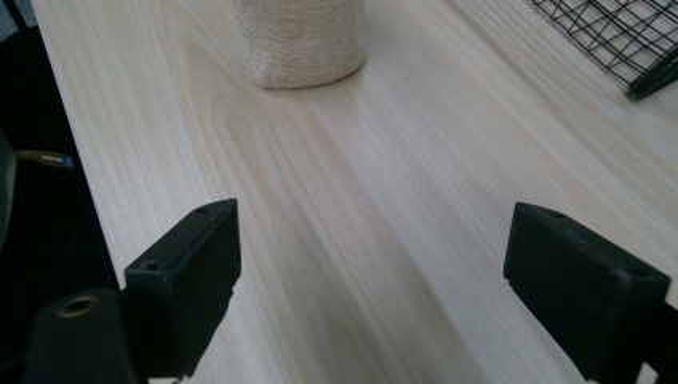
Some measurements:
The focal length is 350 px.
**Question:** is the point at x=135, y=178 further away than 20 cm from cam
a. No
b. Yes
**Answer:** a.

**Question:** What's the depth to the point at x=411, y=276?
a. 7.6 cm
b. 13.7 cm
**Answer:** b.

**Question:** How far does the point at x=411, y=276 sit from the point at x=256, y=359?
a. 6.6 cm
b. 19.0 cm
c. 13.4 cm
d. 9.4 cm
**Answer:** a.

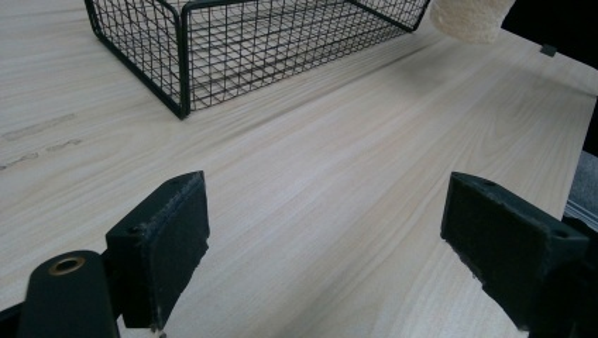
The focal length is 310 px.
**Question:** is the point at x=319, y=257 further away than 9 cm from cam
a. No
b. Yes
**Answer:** b.

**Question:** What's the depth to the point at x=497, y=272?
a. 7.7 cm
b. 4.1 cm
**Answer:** a.

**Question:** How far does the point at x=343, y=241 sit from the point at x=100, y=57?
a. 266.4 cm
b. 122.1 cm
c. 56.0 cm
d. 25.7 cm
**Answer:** d.

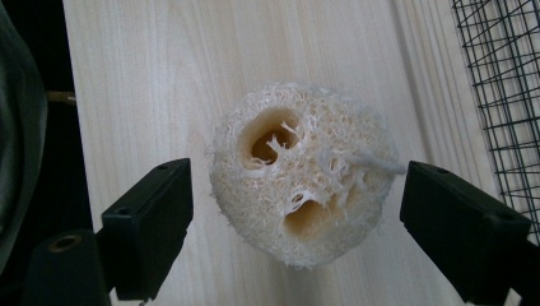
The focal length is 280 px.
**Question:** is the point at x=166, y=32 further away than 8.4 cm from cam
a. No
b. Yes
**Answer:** b.

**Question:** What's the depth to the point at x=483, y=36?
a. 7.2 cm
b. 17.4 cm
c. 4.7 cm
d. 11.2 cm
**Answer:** b.

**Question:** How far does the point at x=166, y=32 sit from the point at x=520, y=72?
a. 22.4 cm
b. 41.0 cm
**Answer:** a.

